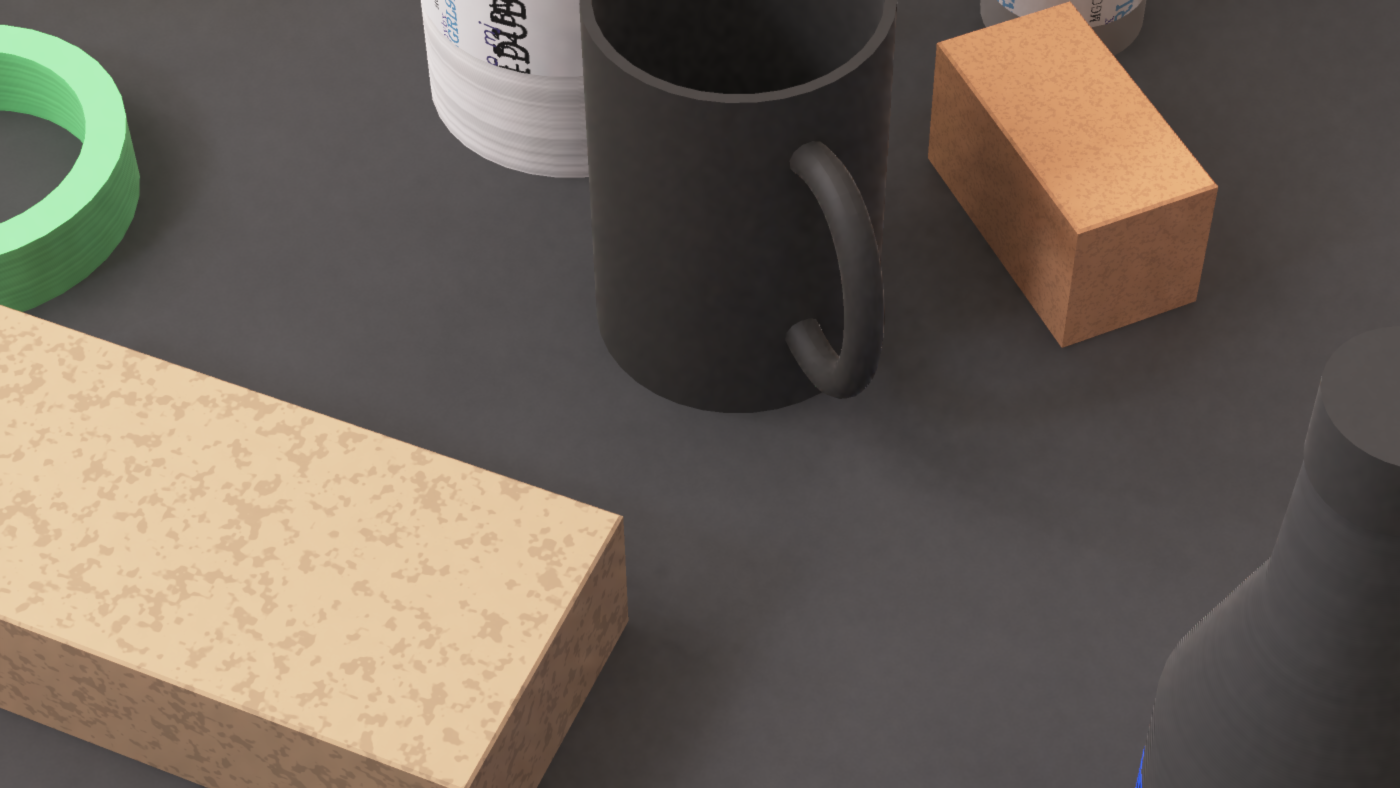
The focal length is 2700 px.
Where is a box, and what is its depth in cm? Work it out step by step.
Pixel: (1069, 173)
Edges: (974, 32), (1169, 309)
Size in the image = √((1169 - 974)² + (309 - 32)²) = 339 px
Real size ≈ 9.5 cm
Depth = focal length × real size / size in the image = 2700 × 9.5 / 339 = 75.7 cm
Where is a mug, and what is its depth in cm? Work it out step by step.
Pixel: (739, 194)
Edges: (591, 206), (884, 206)
Size in the image = 884 - 591 = 293 px
Real size ≈ 7.6 cm
Depth = focal length × real size / size in the image = 2700 × 7.6 / 293 = 70.0 cm
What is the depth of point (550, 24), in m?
0.741
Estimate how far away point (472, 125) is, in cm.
78.5
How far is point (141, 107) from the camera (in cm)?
80.7
